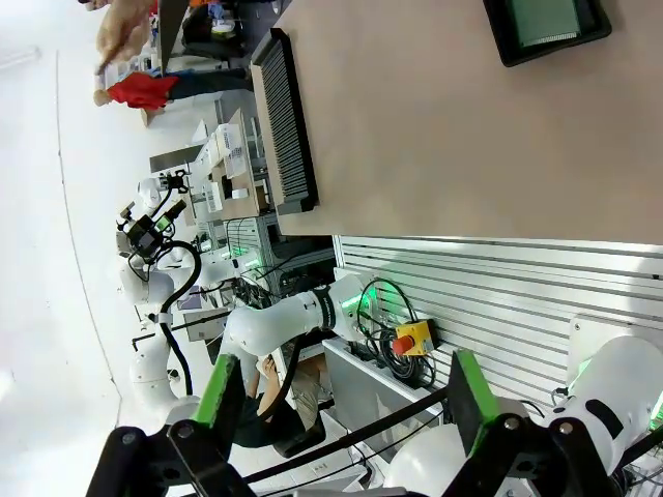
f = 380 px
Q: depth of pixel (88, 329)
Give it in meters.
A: About 4.390 m.
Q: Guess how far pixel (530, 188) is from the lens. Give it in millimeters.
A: About 395 mm.
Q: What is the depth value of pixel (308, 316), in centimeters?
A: About 101.6 cm.
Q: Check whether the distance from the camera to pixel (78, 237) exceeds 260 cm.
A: Yes.
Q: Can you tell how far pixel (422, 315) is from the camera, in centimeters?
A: About 89.3 cm.
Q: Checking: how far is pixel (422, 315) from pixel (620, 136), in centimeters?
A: About 67.4 cm.
